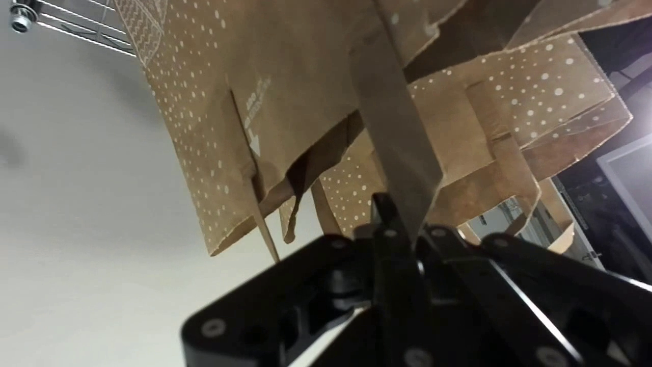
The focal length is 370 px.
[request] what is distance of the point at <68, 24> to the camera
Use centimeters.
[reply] 53.2
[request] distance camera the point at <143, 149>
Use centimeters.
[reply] 66.9
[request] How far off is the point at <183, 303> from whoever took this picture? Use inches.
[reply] 23.5
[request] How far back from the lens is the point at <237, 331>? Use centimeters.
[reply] 8.5
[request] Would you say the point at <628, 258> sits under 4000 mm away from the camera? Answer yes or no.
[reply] yes
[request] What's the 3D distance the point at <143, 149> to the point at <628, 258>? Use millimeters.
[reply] 3369
